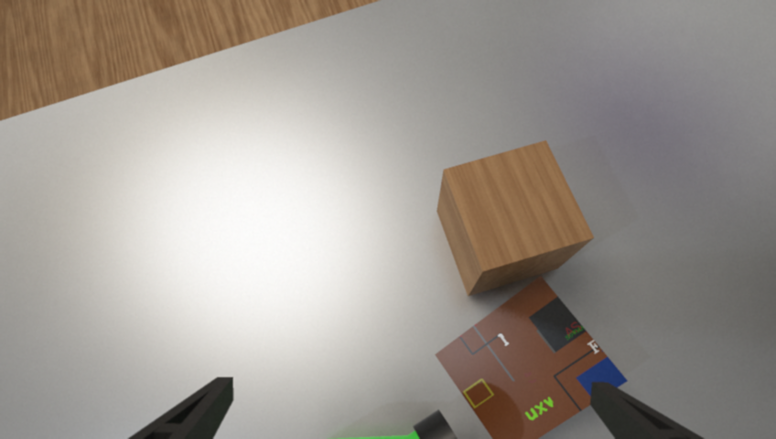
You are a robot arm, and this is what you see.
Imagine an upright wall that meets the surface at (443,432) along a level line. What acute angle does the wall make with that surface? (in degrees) About 59 degrees
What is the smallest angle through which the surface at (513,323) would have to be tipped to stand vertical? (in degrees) About 65 degrees
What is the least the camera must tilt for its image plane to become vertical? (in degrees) About 69 degrees
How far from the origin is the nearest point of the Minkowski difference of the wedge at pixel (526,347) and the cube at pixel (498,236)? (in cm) About 0.5 centimeters
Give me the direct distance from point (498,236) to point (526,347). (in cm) About 5.9 centimeters
